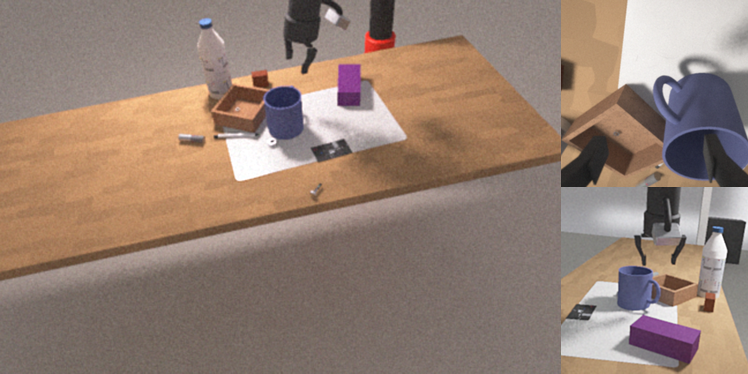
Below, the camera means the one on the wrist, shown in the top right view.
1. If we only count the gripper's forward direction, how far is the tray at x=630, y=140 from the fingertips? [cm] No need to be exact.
Approx. 16 cm.
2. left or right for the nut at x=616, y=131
Left!
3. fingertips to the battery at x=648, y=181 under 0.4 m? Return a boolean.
True
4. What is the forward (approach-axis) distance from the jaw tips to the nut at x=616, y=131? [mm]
150 mm ahead.
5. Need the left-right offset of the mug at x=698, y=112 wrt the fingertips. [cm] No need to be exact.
For the mug at x=698, y=112: 4 cm to the right.
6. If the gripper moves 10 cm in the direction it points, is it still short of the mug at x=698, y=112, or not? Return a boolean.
False
